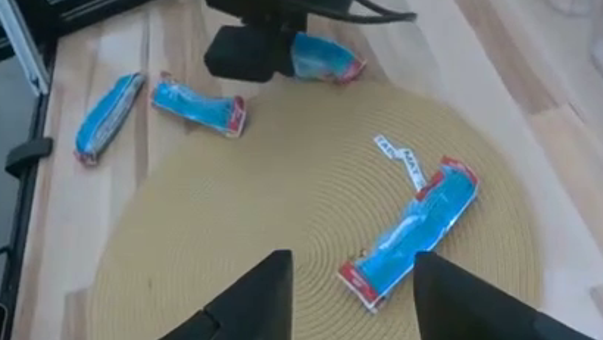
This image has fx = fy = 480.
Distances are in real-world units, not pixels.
direct distance the spot at [334, 2]–the spot at [30, 80]	442 millimeters
camera-to-spot at [468, 122] distance	414 millimeters
greater camera distance (the spot at [112, 242], the spot at [30, 80])	the spot at [30, 80]
lens-to-spot at [158, 46] distance	606 millimeters
straight-line distance the spot at [112, 242] to the spot at [158, 46]	268 millimeters
